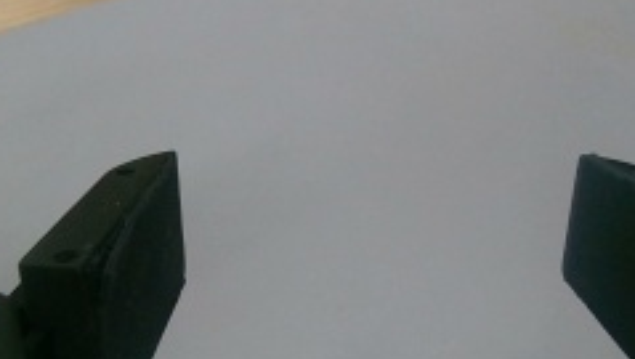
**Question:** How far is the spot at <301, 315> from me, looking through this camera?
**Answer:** 25.0 centimetres.

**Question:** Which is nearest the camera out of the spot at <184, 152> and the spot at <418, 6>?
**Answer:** The spot at <184, 152>.

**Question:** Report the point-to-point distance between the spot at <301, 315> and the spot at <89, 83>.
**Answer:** 15.7 centimetres.

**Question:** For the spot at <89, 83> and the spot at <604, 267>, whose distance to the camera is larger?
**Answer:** The spot at <89, 83>.

